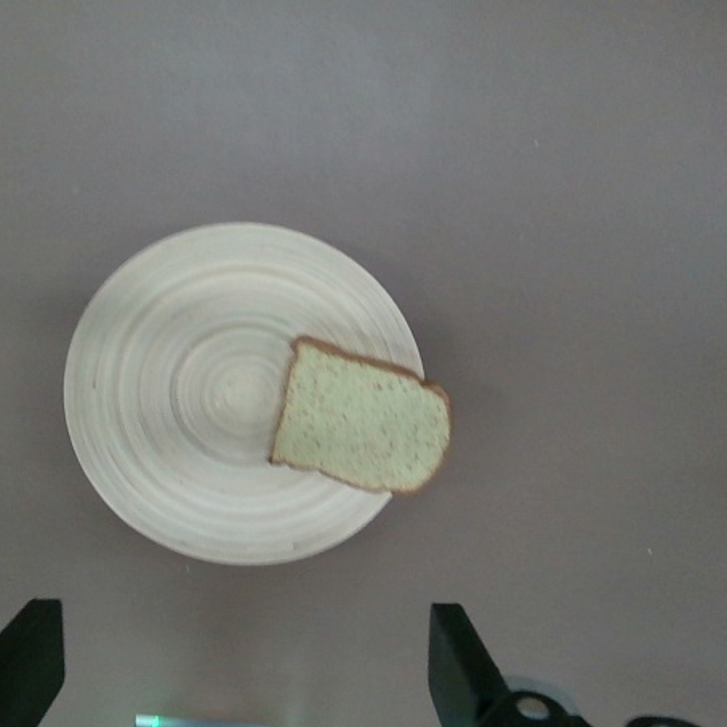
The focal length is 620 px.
the bread at [359, 418] width estimate: 14 centimeters
distance from camera to the round beige wooden plate at [188, 396]: 54 centimeters
